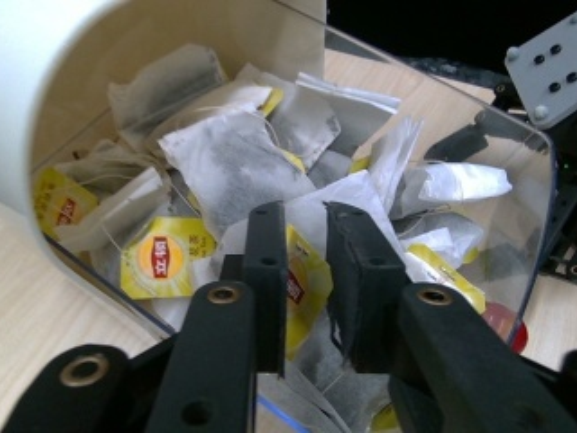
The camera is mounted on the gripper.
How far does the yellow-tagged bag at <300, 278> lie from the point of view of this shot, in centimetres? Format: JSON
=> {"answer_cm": 10}
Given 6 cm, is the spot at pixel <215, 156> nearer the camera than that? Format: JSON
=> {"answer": false}
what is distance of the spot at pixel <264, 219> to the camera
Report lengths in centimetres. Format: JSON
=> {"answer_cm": 10}
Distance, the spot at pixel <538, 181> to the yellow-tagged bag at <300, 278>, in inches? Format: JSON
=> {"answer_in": 3}
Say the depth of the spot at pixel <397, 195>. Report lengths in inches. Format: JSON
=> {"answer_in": 6}
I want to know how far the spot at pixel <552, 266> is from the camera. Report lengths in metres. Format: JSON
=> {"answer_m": 0.22}
